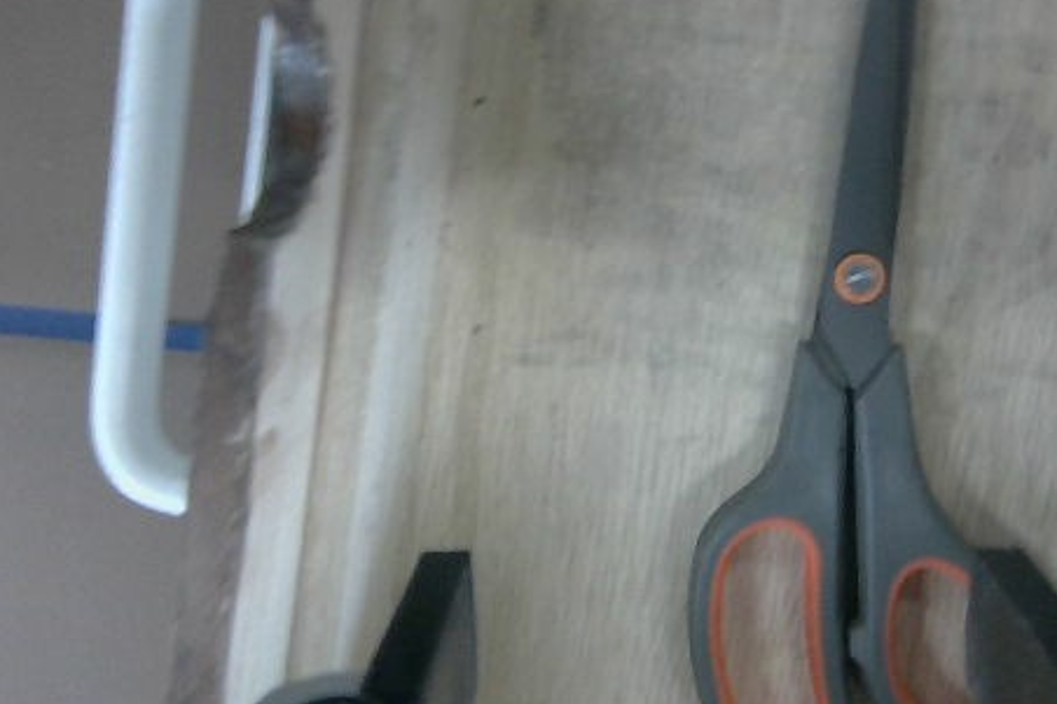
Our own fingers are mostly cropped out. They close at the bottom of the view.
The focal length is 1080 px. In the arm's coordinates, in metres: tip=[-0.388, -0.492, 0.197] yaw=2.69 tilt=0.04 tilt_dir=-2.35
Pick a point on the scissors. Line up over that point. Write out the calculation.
Scissors: at (817, 553)
Where the gripper would land: (685, 529)
Offset right in the picture ~ 0.026 m
Offset up in the picture ~ -0.001 m
Picture right, in the arm's axes = (cos(yaw), sin(yaw)) = (cos(2.69), sin(2.69)) = (-0.900, 0.436)
Picture up, in the arm's axes = (-sin(yaw), cos(yaw)) = (-0.436, -0.900)
Move = offset right * picture right + offset up * picture up = 0.026 * (-0.900, 0.436) + (-0.001) * (-0.436, -0.900) = (-0.023, 0.012) m
New position = tip + move = (-0.388, -0.492) + (-0.023, 0.012) = (-0.411, -0.480) m
Distance to move = sqrt((-0.023)**2 + 0.012**2) = 0.026 m
Already lined up (within 0.02 m)? 0.026 >= 0.02, so no
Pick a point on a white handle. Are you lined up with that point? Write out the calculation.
White handle: at (146, 468)
Where the gripper would land: (685, 529)
Offset right in the picture ~ -0.107 m
Offset up in the picture ~ 0.019 m
Picture right, in the arm's axes = (cos(yaw), sin(yaw)) = (cos(2.69), sin(2.69)) = (-0.900, 0.436)
Picture up, in the arm's axes = (-sin(yaw), cos(yaw)) = (-0.436, -0.900)
Move = offset right * picture right + offset up * picture up = -0.107 * (-0.900, 0.436) + 0.019 * (-0.436, -0.900) = (0.088, -0.064) m
New position = tip + move = (-0.388, -0.492) + (0.088, -0.064) = (-0.300, -0.556) m
Distance to move = sqrt(0.088**2 + (-0.064)**2) = 0.109 m
Lined up (within 0.02 m)? 0.109 >= 0.02, so no
